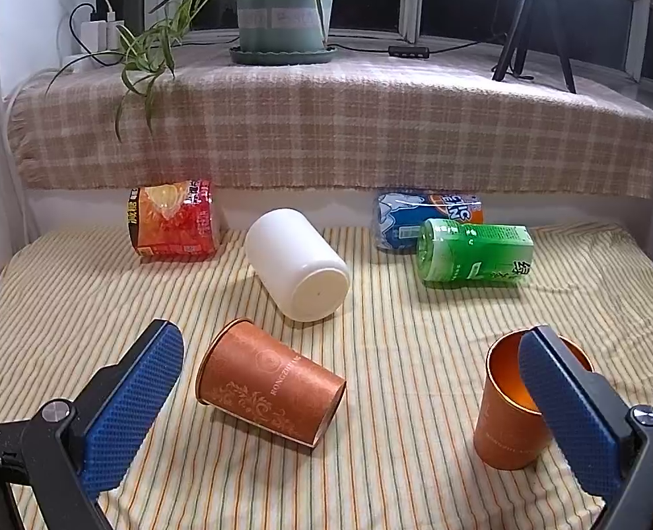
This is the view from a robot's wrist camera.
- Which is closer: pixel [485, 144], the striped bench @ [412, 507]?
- The striped bench @ [412, 507], I think.
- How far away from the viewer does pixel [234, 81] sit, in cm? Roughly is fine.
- Roughly 40 centimeters from the viewpoint.
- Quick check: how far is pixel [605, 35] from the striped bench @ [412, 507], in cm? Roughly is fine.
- Roughly 156 centimeters.
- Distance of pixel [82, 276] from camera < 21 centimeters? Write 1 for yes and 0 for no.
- 0
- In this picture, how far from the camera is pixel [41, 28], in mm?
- Roughly 428 millimeters.
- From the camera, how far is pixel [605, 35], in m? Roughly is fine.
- 1.02 meters from the camera.
